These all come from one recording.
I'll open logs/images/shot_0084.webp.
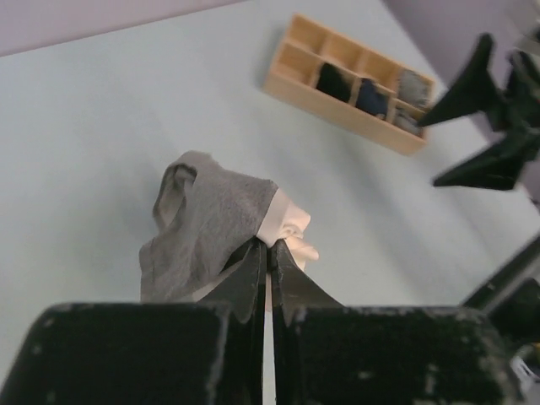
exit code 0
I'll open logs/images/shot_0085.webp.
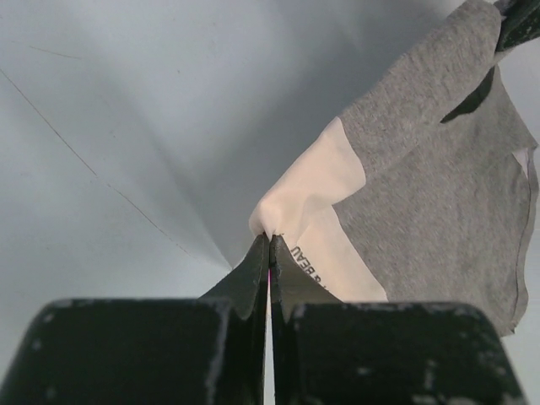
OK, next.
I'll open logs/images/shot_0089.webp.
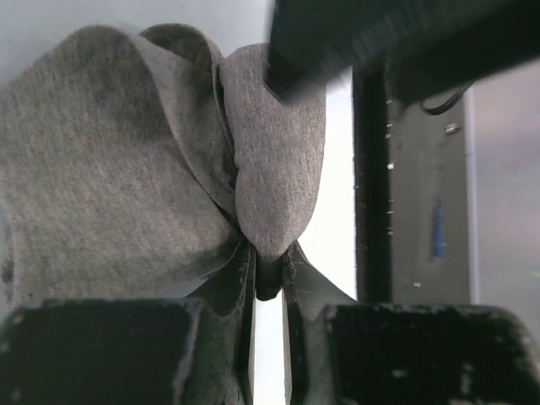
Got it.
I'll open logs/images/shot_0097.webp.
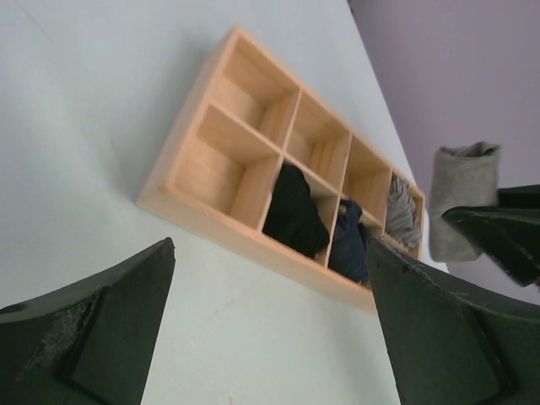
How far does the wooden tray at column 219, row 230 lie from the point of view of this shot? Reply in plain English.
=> Maybe 24.3 cm.
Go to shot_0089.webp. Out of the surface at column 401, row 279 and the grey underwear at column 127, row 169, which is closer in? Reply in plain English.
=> The closer one is the grey underwear at column 127, row 169.
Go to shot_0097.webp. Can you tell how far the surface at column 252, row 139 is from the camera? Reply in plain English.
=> I'd say 26.5 cm.
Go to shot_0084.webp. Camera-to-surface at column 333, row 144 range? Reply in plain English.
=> The surface at column 333, row 144 sits about 59.8 cm away.
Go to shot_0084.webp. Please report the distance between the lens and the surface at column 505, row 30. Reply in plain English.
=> About 64.9 cm.
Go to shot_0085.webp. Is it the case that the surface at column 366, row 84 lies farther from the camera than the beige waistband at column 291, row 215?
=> yes
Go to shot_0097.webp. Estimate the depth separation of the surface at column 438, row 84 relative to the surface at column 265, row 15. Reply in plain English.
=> About 14.1 cm further away.
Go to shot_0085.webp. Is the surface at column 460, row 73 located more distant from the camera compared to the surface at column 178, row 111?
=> no
